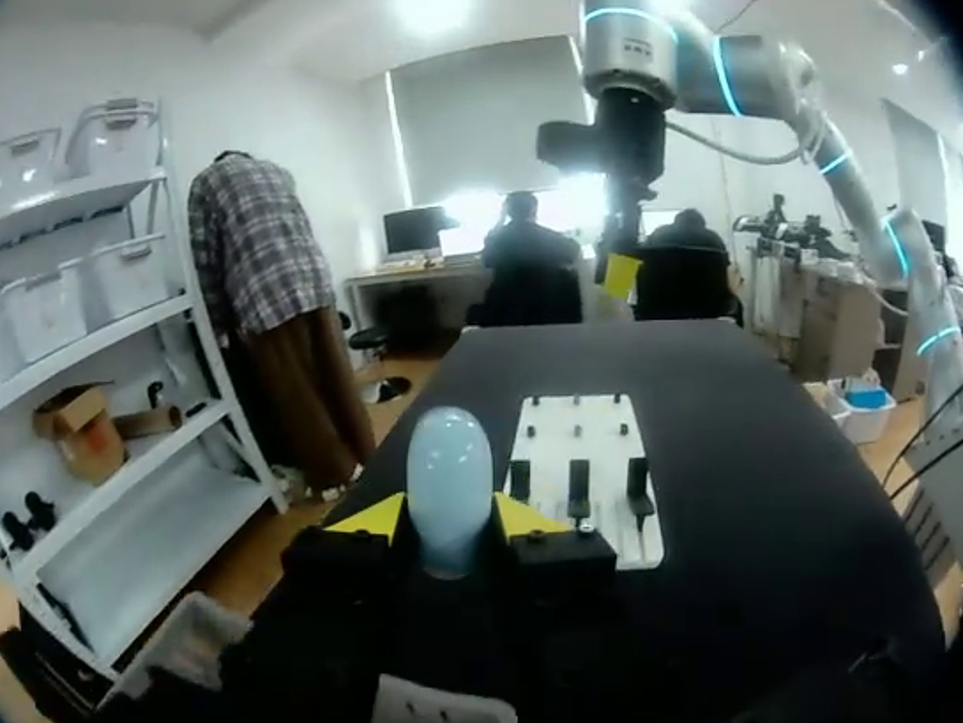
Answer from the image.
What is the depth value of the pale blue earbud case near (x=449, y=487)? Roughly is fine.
101 millimetres
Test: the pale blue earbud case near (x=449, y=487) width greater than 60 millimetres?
no
